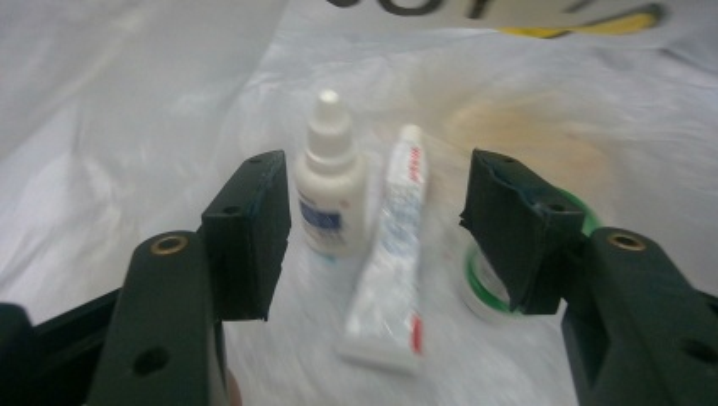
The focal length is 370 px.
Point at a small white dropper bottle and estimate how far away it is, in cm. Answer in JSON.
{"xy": [329, 181], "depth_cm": 13.8}
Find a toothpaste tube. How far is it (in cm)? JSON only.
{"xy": [390, 254], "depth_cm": 16.9}
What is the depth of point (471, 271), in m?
0.16
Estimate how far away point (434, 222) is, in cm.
19.1
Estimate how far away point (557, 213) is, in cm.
7.1
